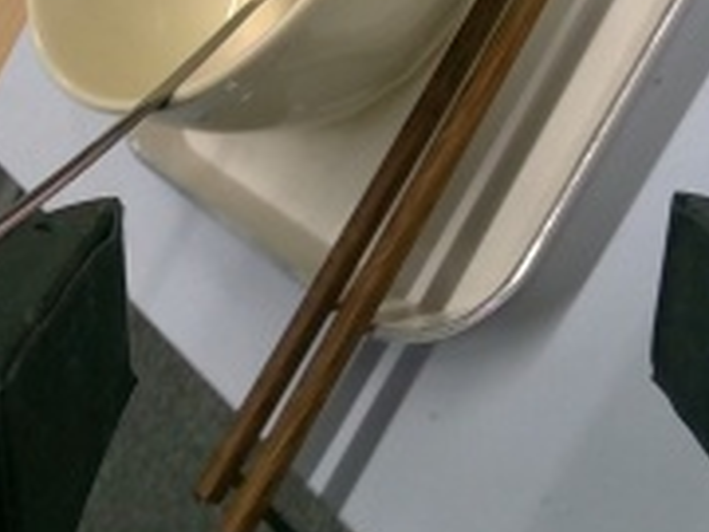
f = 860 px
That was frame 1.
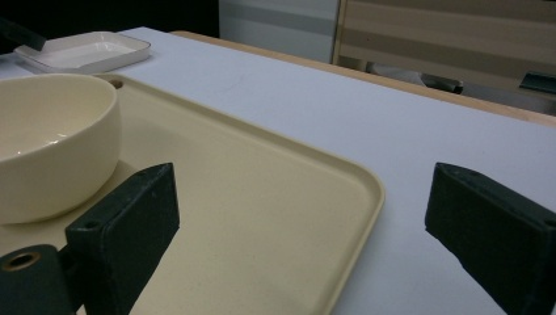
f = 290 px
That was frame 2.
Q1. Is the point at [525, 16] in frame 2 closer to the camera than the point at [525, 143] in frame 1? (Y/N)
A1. N

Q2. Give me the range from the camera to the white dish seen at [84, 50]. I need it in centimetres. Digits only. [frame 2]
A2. 48.2

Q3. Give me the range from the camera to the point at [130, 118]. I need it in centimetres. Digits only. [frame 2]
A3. 29.8

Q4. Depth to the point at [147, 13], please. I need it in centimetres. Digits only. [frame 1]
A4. 22.2

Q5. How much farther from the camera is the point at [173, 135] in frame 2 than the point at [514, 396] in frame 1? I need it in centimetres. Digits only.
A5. 9.0

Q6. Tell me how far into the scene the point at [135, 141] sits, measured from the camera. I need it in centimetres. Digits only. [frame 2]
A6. 26.7

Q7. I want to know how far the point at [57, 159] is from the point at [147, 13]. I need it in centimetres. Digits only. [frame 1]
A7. 10.0

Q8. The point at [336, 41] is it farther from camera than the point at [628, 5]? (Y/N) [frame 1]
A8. N

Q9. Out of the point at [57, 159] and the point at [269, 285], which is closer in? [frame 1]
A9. point at [269, 285]

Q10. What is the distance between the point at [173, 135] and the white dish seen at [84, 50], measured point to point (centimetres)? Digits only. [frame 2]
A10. 34.8

